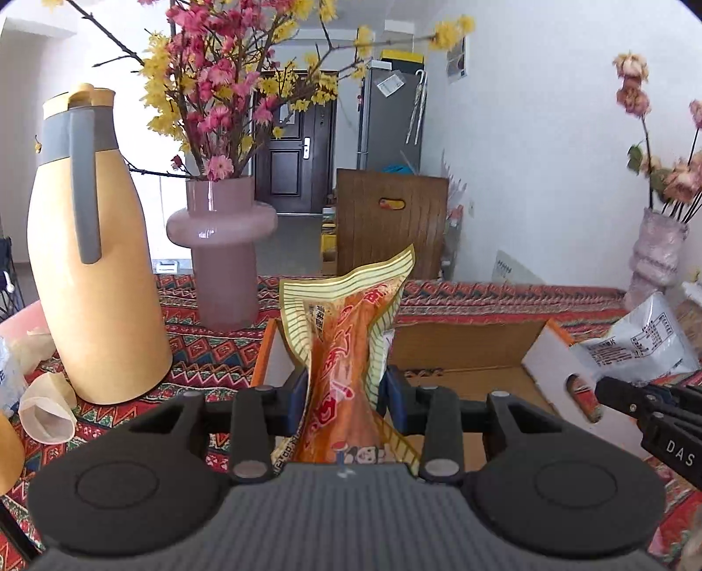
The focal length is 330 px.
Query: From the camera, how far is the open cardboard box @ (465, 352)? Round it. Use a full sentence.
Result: In this image, the depth of the open cardboard box @ (465, 352) is roughly 36 cm.
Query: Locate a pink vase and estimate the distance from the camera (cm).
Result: (222, 246), 37 cm
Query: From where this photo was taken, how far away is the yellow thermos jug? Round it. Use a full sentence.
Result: The distance from the camera to the yellow thermos jug is 21 cm.
